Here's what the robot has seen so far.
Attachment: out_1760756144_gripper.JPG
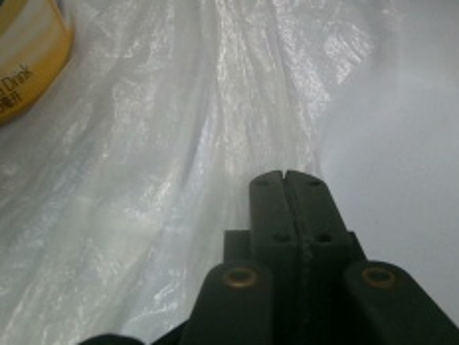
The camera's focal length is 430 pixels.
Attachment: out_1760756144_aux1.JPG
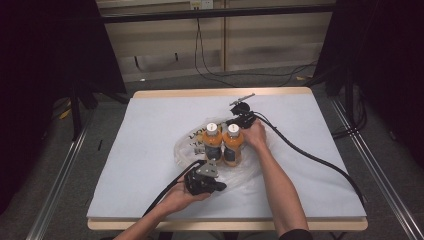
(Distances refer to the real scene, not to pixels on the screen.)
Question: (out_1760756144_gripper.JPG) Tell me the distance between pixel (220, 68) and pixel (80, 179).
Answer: 0.055m.

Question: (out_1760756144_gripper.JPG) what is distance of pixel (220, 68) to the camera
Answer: 0.138m.

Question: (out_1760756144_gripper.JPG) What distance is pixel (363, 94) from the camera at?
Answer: 0.134m.

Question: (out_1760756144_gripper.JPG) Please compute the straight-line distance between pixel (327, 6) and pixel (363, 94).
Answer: 0.038m.

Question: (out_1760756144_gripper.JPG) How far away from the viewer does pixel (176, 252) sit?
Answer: 0.111m.

